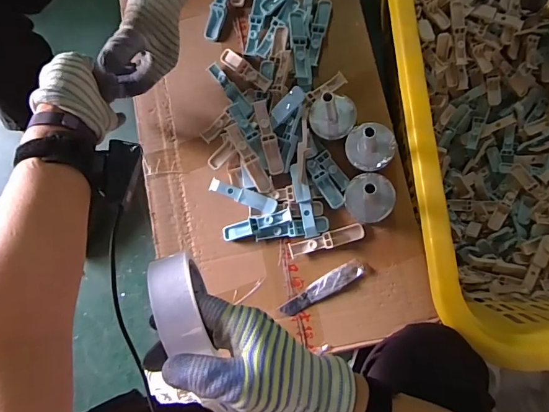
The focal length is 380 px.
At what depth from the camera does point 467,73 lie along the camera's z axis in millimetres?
607

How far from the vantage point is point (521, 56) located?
60.7 centimetres

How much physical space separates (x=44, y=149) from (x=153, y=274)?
0.156 metres

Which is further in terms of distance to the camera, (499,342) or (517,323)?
(517,323)

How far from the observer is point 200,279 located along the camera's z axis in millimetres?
381

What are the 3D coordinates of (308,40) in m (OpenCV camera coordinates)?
(0.048, -0.227, 0.509)

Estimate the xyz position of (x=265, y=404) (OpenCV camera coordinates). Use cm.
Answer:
(-0.6, 14.4, 27.8)

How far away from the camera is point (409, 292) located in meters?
0.470

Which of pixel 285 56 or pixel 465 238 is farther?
pixel 465 238

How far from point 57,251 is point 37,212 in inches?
1.40

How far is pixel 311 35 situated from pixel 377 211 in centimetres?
26.1

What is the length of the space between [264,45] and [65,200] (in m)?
0.331

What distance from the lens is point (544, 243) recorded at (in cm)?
58.4

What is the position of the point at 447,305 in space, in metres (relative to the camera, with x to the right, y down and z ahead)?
(0.193, 0.110, 0.409)

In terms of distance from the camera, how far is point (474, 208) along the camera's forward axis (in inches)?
25.19

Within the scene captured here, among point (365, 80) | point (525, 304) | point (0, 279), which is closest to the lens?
point (0, 279)

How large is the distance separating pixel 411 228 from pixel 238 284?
0.239 meters

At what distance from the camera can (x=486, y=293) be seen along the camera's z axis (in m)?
0.587

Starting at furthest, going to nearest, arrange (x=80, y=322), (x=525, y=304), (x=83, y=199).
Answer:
(x=80, y=322) > (x=525, y=304) > (x=83, y=199)

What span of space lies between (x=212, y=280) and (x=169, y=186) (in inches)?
5.74

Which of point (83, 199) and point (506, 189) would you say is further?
point (506, 189)

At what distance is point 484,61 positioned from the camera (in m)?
0.593

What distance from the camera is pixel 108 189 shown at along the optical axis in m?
0.401
